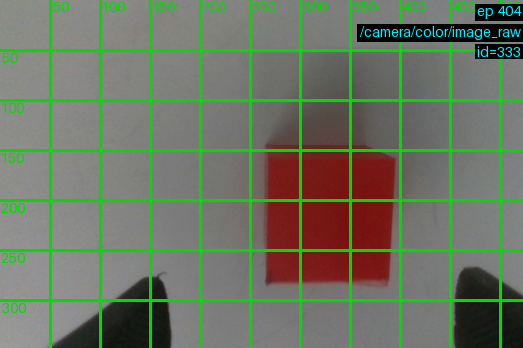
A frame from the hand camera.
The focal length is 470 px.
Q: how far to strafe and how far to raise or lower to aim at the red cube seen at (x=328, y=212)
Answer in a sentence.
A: Relative to where the gripper currently aims, the red cube seen at (x=328, y=212) lies 0.3 inches right and 0.1 inches up.
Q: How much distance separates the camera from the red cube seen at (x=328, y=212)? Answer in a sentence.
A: Measured from the camera, the red cube seen at (x=328, y=212) is 6.7 inches away.
